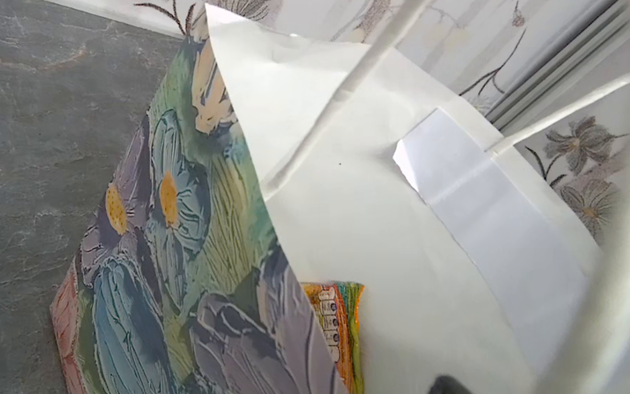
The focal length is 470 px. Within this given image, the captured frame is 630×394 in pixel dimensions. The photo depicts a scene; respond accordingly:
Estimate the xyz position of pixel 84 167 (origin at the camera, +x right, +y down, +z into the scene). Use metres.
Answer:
(-0.214, -0.024, 0.404)

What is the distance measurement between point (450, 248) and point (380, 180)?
0.152 ft

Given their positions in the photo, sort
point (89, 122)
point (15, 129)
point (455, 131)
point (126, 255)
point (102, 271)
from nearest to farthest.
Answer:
point (126, 255), point (102, 271), point (455, 131), point (15, 129), point (89, 122)

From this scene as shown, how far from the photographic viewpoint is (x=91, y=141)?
42.4 centimetres

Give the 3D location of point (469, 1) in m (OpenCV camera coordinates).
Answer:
(0.234, -0.295, 0.798)

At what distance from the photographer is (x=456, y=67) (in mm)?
912

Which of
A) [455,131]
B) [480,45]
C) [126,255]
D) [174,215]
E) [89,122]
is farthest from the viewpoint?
[480,45]

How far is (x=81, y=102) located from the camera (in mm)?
441

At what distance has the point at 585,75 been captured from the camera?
0.93 metres

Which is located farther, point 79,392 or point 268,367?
point 79,392

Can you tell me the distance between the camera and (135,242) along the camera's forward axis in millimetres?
202

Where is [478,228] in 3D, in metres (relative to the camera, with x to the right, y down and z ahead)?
(0.077, 0.012, 0.268)

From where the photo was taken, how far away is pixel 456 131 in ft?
0.89

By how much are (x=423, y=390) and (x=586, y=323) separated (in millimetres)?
243

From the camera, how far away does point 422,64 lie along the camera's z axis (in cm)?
87.7

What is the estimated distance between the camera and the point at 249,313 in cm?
14.2

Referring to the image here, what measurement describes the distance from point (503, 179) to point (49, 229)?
320 mm

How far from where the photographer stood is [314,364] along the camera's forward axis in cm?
12.4

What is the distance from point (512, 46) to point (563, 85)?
10.9cm

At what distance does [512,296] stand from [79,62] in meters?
0.44

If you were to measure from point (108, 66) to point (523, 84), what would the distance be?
79.0 centimetres

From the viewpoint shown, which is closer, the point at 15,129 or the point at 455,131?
the point at 455,131

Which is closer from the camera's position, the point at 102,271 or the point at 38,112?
the point at 102,271
